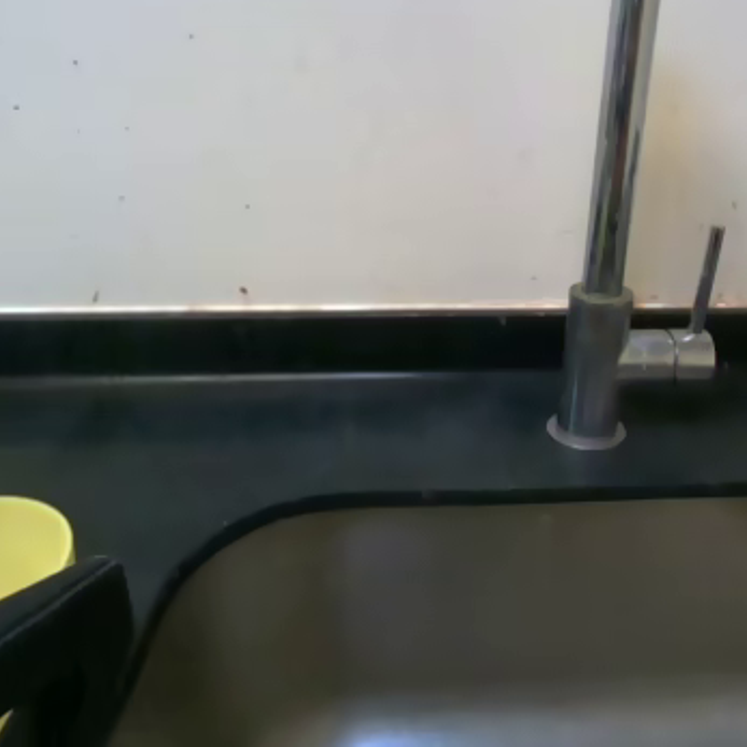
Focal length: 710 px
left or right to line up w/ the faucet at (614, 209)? Right
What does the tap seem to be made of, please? It seems to be made of shiny, silvery metal.
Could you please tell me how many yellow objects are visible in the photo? There is one yellow object, partly visible at the left edge.
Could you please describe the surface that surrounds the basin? The basin is set into a smooth, dark countertop.
